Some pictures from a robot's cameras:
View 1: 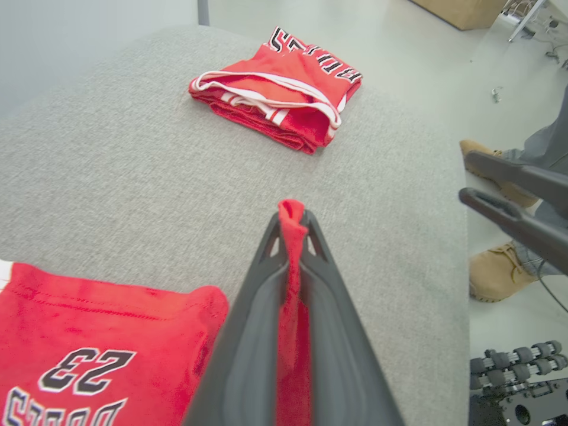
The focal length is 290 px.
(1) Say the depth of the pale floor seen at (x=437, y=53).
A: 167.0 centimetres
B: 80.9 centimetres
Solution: A
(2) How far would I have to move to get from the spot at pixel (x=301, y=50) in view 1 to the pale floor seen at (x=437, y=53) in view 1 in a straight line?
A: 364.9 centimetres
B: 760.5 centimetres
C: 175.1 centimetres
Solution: C
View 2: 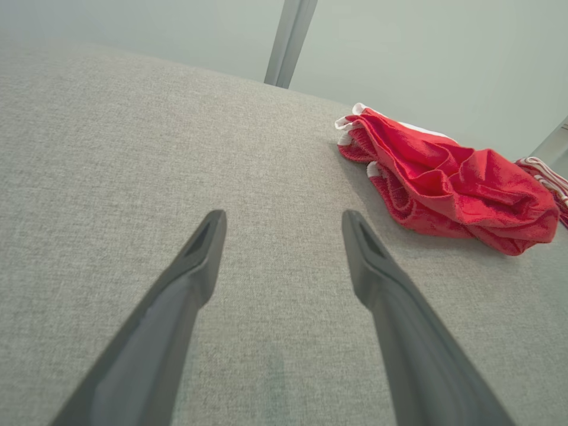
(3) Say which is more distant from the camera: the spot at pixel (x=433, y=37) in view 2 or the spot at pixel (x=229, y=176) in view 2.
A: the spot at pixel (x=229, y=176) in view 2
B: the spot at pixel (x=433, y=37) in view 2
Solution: B
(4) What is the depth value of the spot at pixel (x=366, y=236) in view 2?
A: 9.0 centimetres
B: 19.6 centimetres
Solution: A
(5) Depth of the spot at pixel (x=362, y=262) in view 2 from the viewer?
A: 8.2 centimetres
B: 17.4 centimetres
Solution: A
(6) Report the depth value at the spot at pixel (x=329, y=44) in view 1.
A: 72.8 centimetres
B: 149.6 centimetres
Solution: B
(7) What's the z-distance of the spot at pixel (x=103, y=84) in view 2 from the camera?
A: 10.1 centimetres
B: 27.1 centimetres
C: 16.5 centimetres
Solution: B
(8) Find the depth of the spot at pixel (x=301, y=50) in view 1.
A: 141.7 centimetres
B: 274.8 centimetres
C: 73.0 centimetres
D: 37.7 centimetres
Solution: D
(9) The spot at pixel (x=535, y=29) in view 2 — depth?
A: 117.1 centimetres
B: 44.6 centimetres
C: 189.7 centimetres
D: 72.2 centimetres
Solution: D
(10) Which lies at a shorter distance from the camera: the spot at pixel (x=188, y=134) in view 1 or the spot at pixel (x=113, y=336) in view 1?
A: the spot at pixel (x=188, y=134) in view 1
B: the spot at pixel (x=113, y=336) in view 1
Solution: B
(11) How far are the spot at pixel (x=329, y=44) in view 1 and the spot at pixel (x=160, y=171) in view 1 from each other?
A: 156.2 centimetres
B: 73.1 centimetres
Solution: A
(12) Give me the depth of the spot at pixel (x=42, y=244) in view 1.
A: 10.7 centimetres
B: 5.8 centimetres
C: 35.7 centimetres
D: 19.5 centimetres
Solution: D
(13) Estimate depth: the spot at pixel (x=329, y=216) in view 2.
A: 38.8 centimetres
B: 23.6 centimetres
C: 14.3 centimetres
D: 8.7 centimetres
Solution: B
